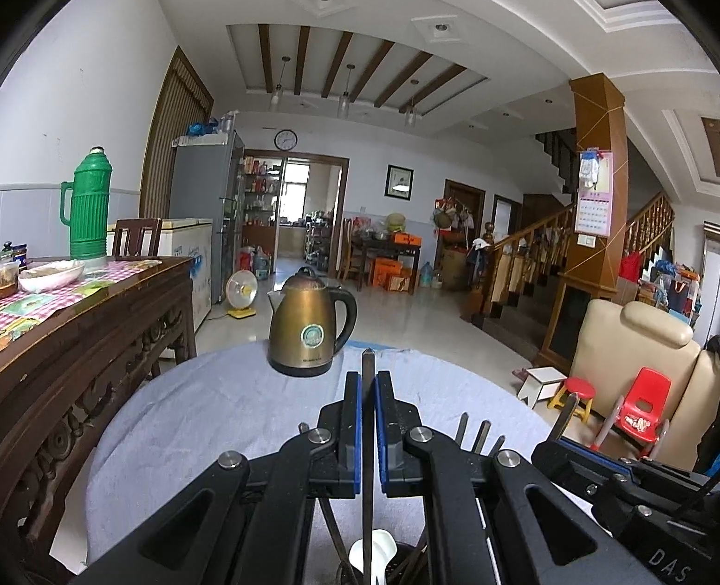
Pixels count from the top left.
How far away from the viewer does the spot at (x=182, y=111) sit?
2.12 m.
Estimate the camera's range to the spot at (x=121, y=237).
1.06 m.
Which of these is closer to the viewer: the spot at (x=501, y=236) or the spot at (x=219, y=136)?
The spot at (x=219, y=136).
Need depth of the spot at (x=152, y=284) from the camera.
0.54 m.
Say the depth of the spot at (x=460, y=285).
4.72 m.
Tell me how far it is between the spot at (x=501, y=236) and the spot at (x=277, y=241).
3.37 m.
The spot at (x=460, y=285) from the spot at (x=219, y=136), distance?
4.23 m.
Find the depth of the spot at (x=277, y=241).
4.51 m.
